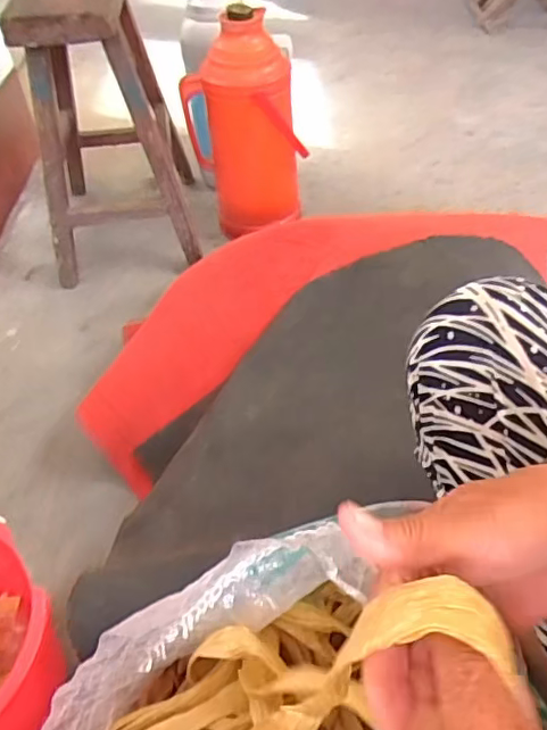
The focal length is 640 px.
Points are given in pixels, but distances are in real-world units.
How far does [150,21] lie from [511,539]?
245.0 cm

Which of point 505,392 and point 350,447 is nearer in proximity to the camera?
point 505,392

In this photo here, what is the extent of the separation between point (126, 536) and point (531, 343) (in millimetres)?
453

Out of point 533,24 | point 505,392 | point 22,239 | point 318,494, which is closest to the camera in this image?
point 505,392

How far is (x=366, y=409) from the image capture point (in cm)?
64.2

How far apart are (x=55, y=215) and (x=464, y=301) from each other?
881 millimetres

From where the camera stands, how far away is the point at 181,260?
125.6cm

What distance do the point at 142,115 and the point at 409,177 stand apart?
0.61 m

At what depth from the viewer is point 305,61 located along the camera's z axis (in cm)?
184.4

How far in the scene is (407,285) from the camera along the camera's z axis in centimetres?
77.6

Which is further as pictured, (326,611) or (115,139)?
(115,139)

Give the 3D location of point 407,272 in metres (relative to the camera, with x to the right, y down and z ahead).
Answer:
(0.166, -0.114, 0.783)

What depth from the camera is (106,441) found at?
83.1cm

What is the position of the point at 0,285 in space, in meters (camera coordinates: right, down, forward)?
(-0.497, -0.143, 1.201)

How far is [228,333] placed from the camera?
33.90 inches

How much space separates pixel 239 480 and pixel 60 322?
0.62 m

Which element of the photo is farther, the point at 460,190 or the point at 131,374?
the point at 460,190

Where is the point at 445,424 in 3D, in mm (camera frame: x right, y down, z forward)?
(106, 37, 385)

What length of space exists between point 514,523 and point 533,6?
2278 millimetres

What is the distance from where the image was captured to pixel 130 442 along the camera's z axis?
32.91 inches

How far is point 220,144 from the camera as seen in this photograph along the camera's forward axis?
1123mm

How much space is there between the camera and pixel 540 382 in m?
0.35

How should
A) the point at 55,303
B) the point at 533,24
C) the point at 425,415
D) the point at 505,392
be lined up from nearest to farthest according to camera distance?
the point at 505,392
the point at 425,415
the point at 55,303
the point at 533,24
